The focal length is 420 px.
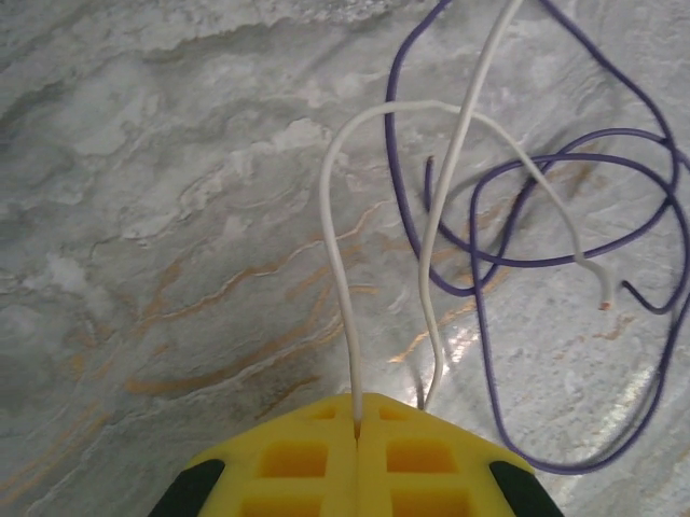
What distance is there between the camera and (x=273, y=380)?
0.100 metres

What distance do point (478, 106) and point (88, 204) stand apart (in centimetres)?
10.2

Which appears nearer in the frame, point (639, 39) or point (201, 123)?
point (201, 123)

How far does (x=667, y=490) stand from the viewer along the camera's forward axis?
5.08 inches

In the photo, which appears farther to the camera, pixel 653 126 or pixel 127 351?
pixel 653 126

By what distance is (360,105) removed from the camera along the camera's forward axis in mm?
109

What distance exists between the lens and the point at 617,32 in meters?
0.134

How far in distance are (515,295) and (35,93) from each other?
0.126 m

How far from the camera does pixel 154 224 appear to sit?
0.094 m

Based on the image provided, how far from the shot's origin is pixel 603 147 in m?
0.130

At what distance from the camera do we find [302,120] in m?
0.105

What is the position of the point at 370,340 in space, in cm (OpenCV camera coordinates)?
(0.5, 2.1, 10.6)

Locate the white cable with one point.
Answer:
(340,269)

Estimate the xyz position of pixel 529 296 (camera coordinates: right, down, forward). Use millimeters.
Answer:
(51, 11, 120)

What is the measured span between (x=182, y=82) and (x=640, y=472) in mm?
168

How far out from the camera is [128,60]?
0.311 feet

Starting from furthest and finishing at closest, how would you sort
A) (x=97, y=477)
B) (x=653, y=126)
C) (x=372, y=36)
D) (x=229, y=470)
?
(x=653, y=126)
(x=372, y=36)
(x=97, y=477)
(x=229, y=470)

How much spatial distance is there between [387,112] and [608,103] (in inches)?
2.94
